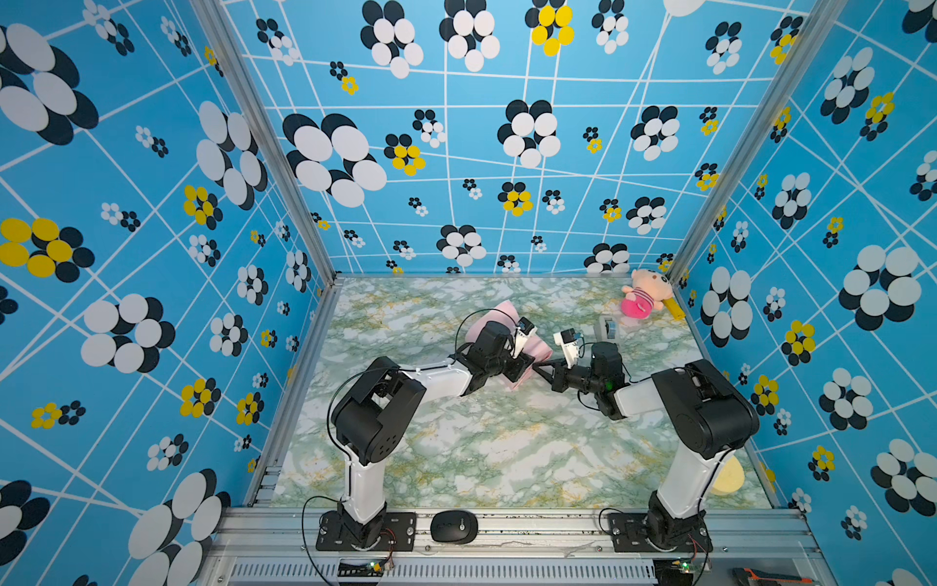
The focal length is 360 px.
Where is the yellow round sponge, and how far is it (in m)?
(730, 477), 0.791 m
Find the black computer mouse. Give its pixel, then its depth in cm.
(458, 526), 73.9 cm
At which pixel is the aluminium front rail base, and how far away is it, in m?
(453, 548), 0.738 m
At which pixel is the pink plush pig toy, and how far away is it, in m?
(648, 290), 1.095 m
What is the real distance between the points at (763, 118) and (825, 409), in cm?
65.6
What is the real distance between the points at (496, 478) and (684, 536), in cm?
38.2
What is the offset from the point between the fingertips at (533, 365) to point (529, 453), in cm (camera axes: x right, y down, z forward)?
-2.1, 19.9, -7.9
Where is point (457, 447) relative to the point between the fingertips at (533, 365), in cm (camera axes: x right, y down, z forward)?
-19.4, 18.8, -6.8
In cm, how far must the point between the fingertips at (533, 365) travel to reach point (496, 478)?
28.6
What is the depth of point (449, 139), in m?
0.923
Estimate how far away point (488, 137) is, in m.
0.913
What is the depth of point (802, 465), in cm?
76.0
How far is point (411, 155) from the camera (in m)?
0.949
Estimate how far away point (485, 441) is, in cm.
87.9
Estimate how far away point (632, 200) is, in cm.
104.5
